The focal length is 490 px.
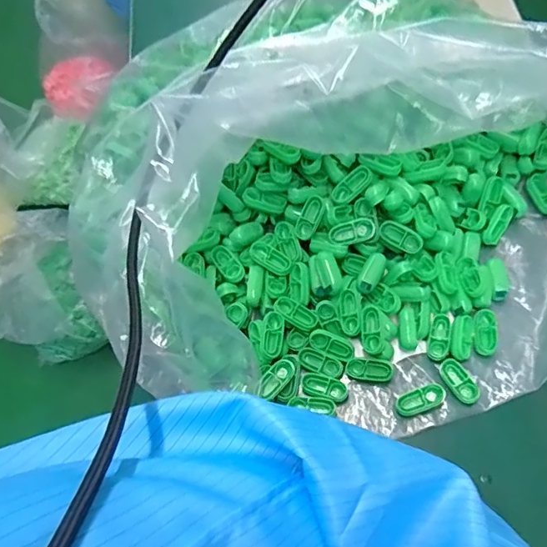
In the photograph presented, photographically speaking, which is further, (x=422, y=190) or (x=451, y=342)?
(x=422, y=190)

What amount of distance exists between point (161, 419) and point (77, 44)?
1521 mm

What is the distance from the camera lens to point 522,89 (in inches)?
12.37

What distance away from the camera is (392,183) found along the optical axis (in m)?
0.379

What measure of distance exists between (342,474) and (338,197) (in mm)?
233

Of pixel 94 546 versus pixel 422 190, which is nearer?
pixel 94 546

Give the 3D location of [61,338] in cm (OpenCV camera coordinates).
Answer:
(-48.6, 15.9, 116.2)

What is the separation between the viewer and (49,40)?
1.474 meters

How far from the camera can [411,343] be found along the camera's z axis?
337 mm

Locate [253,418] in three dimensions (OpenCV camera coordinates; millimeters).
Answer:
(-9, 69, 223)

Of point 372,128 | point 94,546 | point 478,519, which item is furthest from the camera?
point 372,128

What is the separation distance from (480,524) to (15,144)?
4.541 feet

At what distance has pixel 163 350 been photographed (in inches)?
13.21

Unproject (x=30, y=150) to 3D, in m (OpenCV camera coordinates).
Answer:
(-0.606, -0.296, 1.355)

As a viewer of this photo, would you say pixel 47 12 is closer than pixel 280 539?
No

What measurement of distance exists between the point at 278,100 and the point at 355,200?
91 mm

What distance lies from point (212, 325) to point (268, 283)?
0.053m

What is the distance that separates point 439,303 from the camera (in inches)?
13.89

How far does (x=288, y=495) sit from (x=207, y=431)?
5.5cm

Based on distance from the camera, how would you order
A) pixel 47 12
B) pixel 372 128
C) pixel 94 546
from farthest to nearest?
pixel 47 12 > pixel 372 128 > pixel 94 546

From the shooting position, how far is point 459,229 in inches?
15.06

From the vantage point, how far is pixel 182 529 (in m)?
0.157

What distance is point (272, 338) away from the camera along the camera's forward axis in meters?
0.349
